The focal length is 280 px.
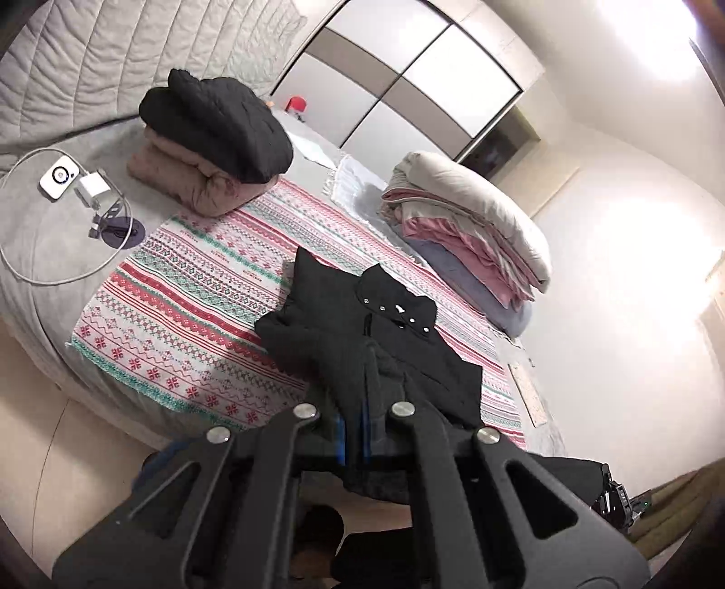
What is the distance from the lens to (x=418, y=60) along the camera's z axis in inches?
64.81

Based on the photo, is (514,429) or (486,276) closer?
(514,429)

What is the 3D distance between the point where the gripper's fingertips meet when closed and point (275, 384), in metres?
0.297

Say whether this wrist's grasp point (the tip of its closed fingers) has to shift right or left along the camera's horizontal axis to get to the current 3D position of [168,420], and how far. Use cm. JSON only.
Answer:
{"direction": "left", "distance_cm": 21.5}

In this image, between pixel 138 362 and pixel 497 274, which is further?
pixel 497 274

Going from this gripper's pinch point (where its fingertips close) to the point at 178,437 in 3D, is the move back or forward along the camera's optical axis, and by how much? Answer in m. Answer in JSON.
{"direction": "forward", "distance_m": 0.112}

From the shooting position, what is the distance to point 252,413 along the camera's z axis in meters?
0.328

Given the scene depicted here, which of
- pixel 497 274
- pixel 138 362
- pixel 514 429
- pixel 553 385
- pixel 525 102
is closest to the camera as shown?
pixel 138 362

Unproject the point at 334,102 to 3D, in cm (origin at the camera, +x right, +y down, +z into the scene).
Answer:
(-15.1, -159.8, 198.8)

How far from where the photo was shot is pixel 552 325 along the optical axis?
1.688 metres

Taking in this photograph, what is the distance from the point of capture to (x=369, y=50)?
5.364 feet

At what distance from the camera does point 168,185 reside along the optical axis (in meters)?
0.439

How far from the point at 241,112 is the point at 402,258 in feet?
2.643

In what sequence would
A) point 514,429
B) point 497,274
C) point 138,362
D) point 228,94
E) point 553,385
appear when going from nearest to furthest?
point 138,362, point 228,94, point 514,429, point 497,274, point 553,385

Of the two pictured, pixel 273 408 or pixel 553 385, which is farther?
pixel 553 385

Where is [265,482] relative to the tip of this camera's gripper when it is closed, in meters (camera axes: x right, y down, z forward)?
(-0.020, 0.010, -0.079)

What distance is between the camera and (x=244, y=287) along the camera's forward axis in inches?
18.25

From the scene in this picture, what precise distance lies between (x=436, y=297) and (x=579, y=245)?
5.920 feet

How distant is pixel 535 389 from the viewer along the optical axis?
116.6 cm

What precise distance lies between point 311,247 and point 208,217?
0.886 feet

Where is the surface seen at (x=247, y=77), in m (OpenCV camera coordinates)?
(-0.527, -1.063, 1.020)

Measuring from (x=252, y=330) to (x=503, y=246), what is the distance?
1.014 metres

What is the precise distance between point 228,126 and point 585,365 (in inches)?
83.20

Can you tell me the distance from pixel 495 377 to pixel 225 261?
1024 mm

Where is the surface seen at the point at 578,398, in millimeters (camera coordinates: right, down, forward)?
(1447, 692, 1238)

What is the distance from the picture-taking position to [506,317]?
1226mm

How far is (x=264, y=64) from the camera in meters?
1.099
